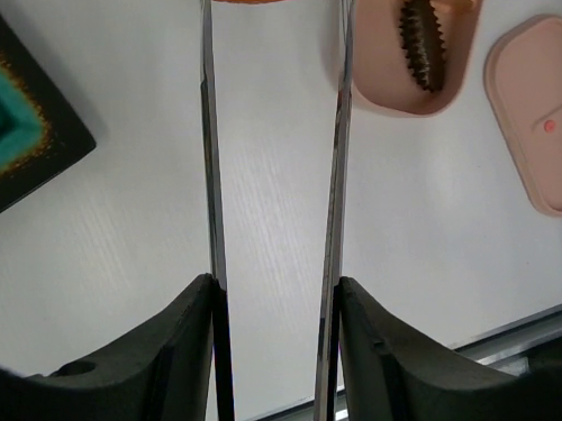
Prompt: How far does the camera sit from the point at (97,265) (metres)? Digits only.
Response: 0.357

Prompt: For this image, is the point at (375,411) less than 0.1 metres away from the camera?
Response: Yes.

Prompt: What's the range from the camera to the point at (416,49) (metres)? Digits only.
Response: 0.358

Prompt: Please identify which of the dark tray at (37,170) and the lunch box at (388,69) is nearest the camera.
Response: dark tray

Prompt: Compute the depth of the lid at (551,113) in camera coordinates. (Unit: metres) Digits only.
Response: 0.409

Prompt: distance from the lunch box at (388,69) to the lid at (551,113) (metres)? Digits only.
Response: 0.170

Prompt: I need to know which is nearer the camera, the point at (479,332) or the point at (413,62).
Response: point at (413,62)

Prompt: Camera distance of the point at (139,16) (metres)? Digits only.
Response: 0.333

